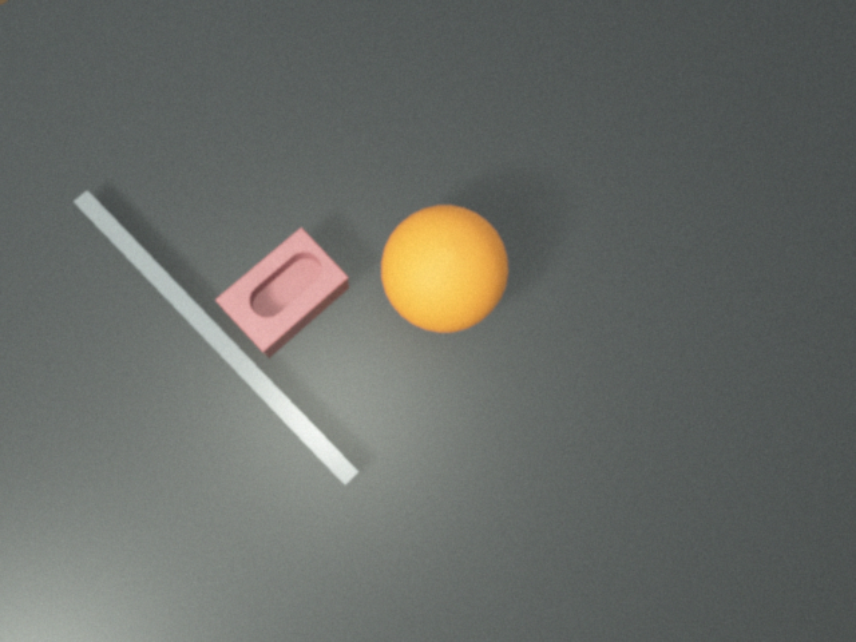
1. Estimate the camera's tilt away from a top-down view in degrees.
13 degrees
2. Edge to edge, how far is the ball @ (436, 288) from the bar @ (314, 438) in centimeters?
8 centimetres
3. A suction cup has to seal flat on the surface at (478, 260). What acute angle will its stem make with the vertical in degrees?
24 degrees
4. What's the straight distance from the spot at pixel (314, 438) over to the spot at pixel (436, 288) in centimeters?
11 centimetres
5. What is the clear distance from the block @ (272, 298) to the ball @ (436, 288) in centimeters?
2 centimetres
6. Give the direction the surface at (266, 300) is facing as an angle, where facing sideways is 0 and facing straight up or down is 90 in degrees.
90 degrees
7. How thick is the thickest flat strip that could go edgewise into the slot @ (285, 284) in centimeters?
2 centimetres
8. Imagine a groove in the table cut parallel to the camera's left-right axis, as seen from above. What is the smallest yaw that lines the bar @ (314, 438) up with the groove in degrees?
45 degrees
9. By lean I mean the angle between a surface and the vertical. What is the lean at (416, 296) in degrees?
38 degrees
